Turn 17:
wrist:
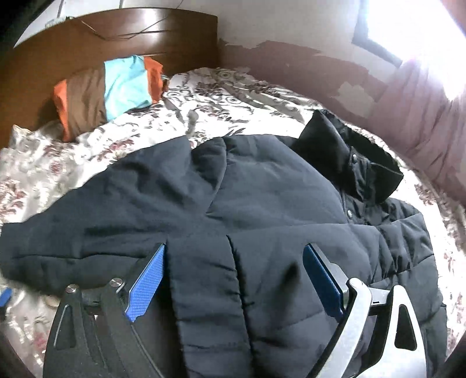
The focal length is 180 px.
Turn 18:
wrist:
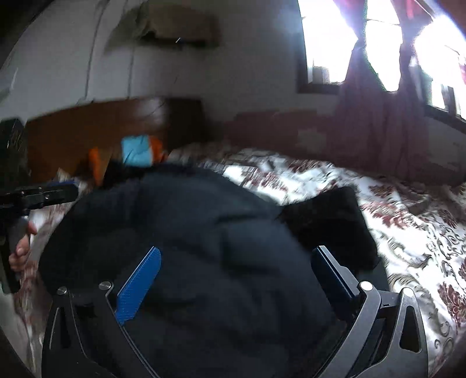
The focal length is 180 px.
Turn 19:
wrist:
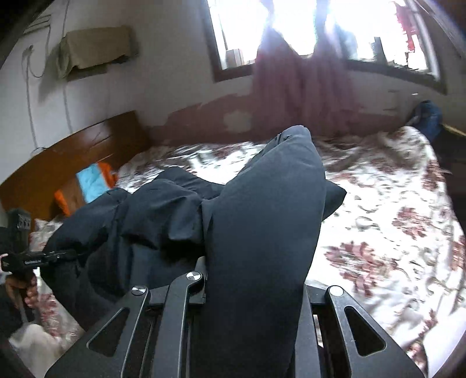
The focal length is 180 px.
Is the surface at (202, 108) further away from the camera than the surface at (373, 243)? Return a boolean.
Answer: True
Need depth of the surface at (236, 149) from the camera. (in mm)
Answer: Depth: 940 millimetres.
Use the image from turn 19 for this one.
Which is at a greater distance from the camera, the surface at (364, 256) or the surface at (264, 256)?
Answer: My answer is the surface at (364, 256).
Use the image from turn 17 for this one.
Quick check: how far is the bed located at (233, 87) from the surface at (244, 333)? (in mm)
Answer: Looks like 939 millimetres.
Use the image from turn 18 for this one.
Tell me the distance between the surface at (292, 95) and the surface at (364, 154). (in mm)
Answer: roughly 605 millimetres
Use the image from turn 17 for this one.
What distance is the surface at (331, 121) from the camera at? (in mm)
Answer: I'd estimate 279 millimetres.
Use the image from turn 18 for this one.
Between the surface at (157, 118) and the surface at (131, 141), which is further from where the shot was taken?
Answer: That would be the surface at (157, 118).
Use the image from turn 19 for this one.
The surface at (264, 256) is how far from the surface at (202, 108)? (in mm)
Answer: Close to 1359 millimetres.
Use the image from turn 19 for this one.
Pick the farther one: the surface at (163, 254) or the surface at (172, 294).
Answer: The surface at (163, 254) is deeper.
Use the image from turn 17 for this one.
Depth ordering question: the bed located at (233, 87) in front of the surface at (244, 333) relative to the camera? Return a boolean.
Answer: False
